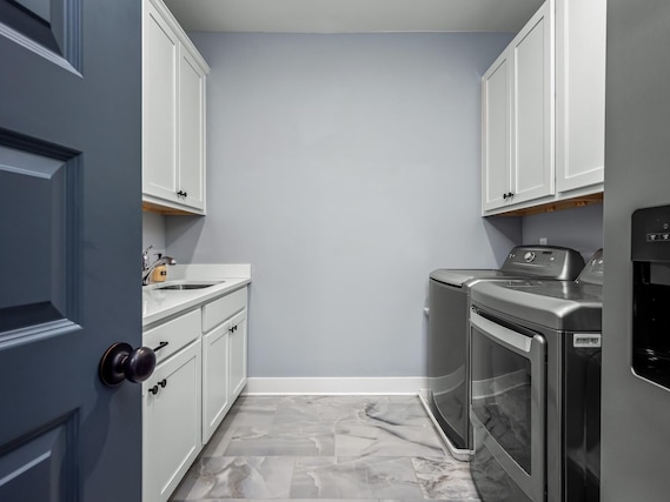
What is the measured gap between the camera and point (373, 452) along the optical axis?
6.44 feet

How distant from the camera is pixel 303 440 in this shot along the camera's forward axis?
2.09 metres

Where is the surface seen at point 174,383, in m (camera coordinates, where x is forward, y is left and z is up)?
(1.51, 0.65, -0.54)

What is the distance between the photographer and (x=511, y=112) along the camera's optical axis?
220cm

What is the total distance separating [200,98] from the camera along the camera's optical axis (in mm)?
2557

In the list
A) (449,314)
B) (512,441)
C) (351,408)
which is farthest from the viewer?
(351,408)

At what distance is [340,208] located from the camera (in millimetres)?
2730

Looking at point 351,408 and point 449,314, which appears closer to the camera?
point 449,314

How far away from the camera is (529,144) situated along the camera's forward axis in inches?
79.3

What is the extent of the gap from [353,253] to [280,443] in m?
1.33

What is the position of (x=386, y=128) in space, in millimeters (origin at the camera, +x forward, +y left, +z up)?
(2712, -385, 906)

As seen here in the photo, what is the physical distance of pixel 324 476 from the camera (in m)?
1.76

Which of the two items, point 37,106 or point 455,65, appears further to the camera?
point 455,65

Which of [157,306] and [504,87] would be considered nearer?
[157,306]

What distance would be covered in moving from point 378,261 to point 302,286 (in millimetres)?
599

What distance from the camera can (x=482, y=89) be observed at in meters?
2.64

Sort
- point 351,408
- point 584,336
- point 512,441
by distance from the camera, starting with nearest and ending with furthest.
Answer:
1. point 584,336
2. point 512,441
3. point 351,408

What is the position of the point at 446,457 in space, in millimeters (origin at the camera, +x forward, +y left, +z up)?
(1900, -584, -1078)

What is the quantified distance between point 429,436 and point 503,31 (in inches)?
111

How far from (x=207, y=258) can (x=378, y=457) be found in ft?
5.77

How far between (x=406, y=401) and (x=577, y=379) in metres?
1.69

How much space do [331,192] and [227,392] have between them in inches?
59.6

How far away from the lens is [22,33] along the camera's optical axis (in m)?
0.44
